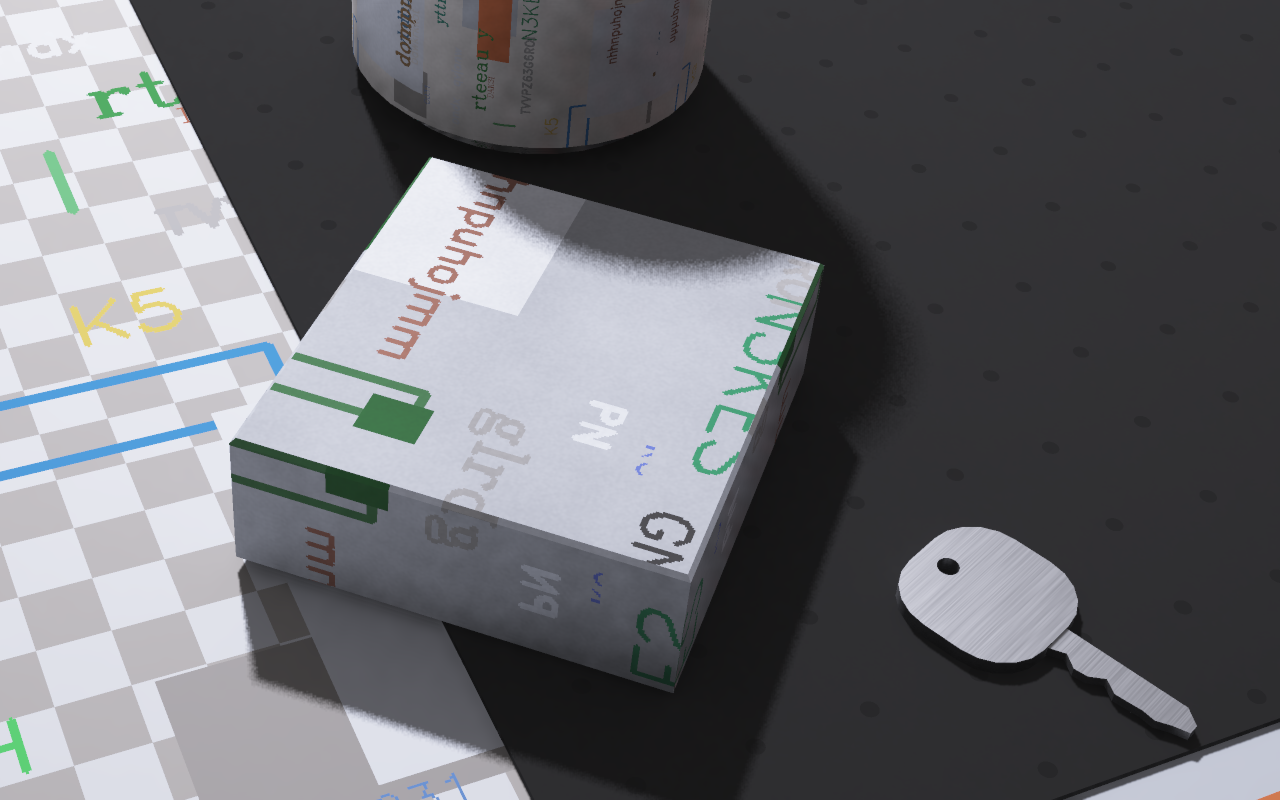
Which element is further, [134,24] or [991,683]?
[134,24]

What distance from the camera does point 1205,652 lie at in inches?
13.87

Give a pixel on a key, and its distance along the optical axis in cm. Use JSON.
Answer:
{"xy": [1016, 618], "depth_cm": 35.0}

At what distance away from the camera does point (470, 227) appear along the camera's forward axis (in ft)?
1.23

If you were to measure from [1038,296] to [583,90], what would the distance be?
0.10 metres

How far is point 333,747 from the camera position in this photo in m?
0.32

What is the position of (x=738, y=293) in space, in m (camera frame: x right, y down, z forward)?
(0.017, -0.019, 0.367)

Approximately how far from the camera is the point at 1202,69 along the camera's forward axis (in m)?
0.49

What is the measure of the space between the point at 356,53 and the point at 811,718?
0.19 metres

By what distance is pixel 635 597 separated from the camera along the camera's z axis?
0.32 m

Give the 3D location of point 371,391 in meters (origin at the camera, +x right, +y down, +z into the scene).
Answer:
(-0.044, -0.001, 0.340)

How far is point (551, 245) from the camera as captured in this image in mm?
372

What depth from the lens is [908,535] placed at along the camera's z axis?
1.202 feet

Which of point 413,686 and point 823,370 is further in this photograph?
point 823,370

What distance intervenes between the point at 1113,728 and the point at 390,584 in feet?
0.40

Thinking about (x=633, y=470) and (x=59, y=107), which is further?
(x=59, y=107)

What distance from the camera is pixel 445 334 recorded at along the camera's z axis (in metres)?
0.35

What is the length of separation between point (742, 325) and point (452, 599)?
7.0cm
